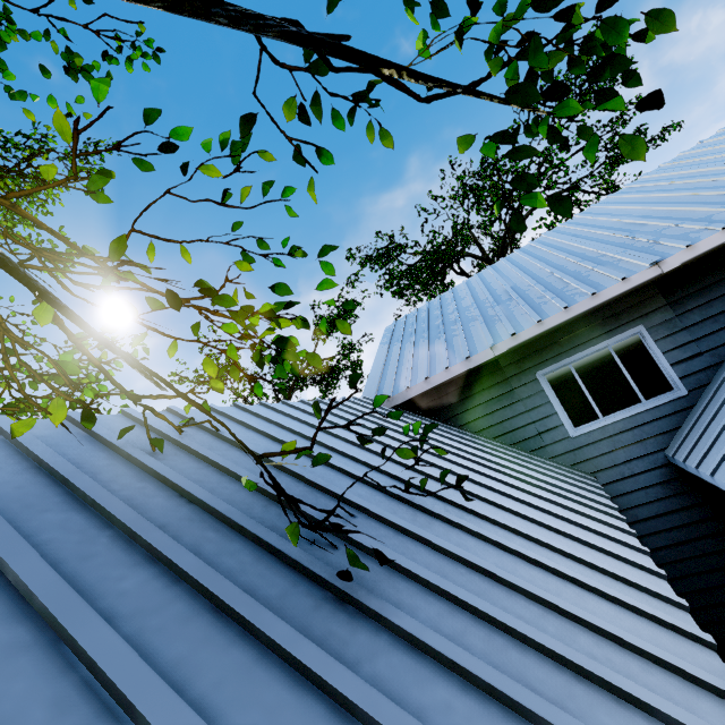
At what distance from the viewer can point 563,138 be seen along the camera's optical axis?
88.1 inches

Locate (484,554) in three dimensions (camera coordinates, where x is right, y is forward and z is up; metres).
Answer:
(0.92, 2.75, -1.46)

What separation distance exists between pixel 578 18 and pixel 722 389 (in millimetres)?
6314

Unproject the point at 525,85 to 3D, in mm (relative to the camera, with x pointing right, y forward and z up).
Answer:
(794, 1771, 1353)

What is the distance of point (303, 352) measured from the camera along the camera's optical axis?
132 inches

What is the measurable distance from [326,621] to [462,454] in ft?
13.5

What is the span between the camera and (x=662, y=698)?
175 cm

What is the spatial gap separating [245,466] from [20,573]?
1692mm

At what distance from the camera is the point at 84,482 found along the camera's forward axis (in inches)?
84.7

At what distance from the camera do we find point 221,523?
2.21m

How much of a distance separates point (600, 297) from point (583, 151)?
558cm

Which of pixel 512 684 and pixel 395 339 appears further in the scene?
pixel 395 339

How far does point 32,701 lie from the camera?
3.58 ft

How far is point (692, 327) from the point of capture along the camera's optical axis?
637cm

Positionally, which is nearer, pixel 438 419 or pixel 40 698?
pixel 40 698

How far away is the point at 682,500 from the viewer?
247 inches

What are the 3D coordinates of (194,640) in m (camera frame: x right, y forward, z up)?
(-0.66, 1.42, -1.09)

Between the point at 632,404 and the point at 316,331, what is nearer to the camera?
the point at 632,404

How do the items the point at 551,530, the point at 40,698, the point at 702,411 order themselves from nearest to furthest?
the point at 40,698 < the point at 551,530 < the point at 702,411

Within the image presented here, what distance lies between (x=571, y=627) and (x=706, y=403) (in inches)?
225

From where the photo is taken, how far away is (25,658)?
1.20 metres

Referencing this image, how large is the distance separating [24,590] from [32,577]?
1.9 inches

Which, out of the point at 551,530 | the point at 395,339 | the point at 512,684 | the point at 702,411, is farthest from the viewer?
the point at 395,339
